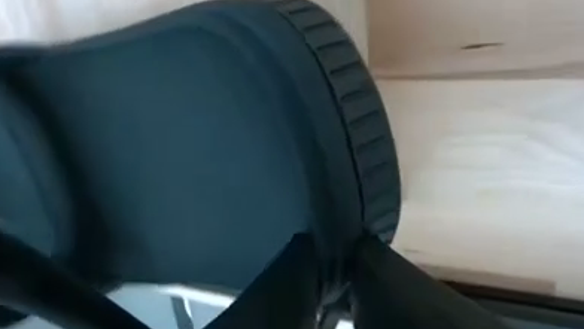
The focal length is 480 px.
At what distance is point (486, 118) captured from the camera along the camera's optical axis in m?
0.185

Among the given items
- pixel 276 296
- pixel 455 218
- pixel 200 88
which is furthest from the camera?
pixel 455 218

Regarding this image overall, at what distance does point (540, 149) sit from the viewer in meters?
0.181

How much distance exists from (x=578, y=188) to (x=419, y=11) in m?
0.090

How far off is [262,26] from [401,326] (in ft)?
0.254

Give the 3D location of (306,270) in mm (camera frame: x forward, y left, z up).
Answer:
(85, -3, -19)

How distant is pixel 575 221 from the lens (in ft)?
0.610

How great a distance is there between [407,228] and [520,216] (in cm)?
4.8

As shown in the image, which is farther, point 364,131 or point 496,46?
point 496,46

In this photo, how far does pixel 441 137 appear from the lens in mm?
195

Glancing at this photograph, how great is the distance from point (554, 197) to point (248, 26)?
139mm

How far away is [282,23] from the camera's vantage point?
0.388 feet

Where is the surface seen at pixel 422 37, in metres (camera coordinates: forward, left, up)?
(0.183, -0.049, 0.048)

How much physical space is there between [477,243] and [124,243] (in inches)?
5.73

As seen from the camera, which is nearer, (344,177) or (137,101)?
(344,177)

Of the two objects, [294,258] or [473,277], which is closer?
[294,258]

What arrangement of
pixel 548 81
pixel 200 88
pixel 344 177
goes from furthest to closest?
pixel 548 81
pixel 200 88
pixel 344 177

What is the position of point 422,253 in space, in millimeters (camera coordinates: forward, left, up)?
(220, -60, -41)

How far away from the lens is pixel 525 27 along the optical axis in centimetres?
16.8

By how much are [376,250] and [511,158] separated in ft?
0.386

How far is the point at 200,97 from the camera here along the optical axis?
5.52 inches

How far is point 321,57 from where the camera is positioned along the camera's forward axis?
4.66 inches

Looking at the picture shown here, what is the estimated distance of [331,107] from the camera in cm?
11.9
